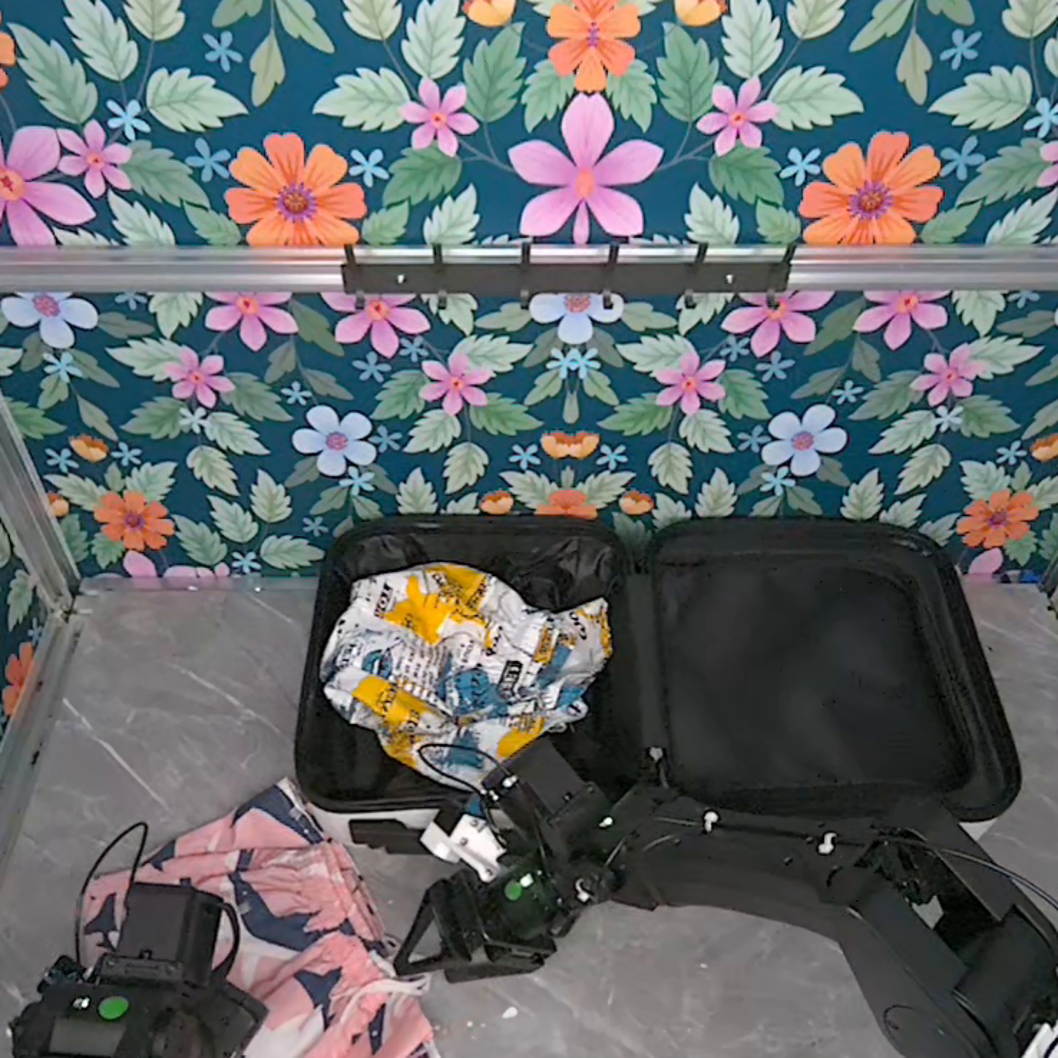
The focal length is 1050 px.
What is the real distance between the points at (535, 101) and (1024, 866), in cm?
81.2
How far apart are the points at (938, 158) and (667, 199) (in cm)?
22.8
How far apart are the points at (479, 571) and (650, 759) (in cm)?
30.3
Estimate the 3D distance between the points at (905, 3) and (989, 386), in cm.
38.3
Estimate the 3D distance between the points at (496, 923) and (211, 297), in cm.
63.4
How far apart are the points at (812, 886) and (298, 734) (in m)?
0.532
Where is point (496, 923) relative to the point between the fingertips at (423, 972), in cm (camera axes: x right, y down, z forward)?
6.3, -5.6, -6.2
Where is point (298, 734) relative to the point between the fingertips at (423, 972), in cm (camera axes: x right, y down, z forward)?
-12.0, -19.7, 7.4
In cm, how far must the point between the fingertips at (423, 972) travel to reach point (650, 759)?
27.2
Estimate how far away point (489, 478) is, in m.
1.148
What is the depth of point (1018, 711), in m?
1.112
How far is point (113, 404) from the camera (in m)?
1.074
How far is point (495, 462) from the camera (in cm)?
114.0
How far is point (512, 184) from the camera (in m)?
0.899
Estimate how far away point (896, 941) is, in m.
0.540
